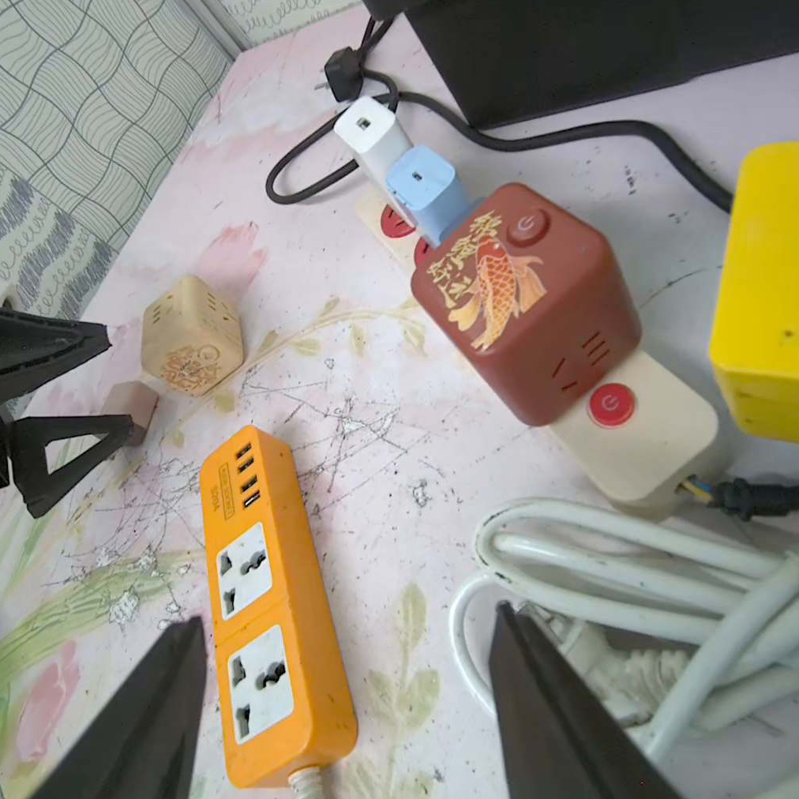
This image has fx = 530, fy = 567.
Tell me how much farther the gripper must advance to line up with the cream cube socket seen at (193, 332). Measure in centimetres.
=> 27.2 centimeters
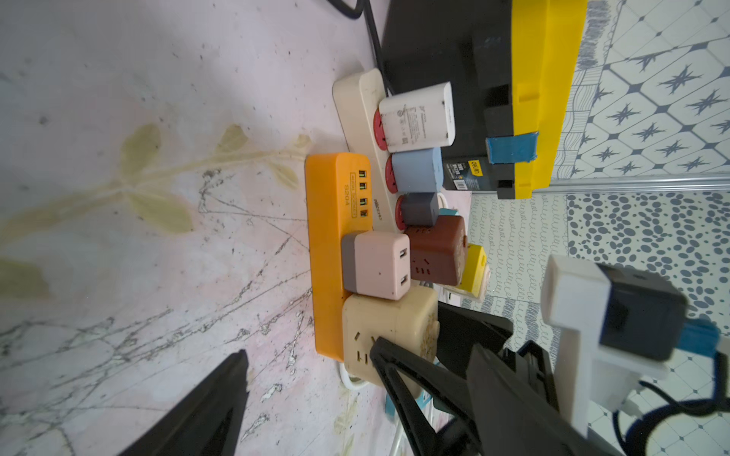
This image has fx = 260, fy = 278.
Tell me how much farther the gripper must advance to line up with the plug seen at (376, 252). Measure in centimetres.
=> 8.3 centimeters
